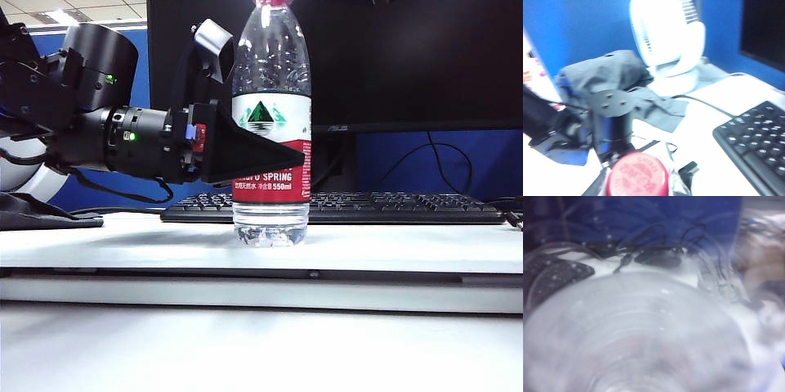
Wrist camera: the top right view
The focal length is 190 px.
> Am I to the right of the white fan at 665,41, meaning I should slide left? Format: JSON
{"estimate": false}
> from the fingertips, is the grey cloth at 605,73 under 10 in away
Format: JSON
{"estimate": false}
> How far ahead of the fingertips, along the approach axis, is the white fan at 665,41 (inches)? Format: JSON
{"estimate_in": 17.1}
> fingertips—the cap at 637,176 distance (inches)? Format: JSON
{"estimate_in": 0.3}
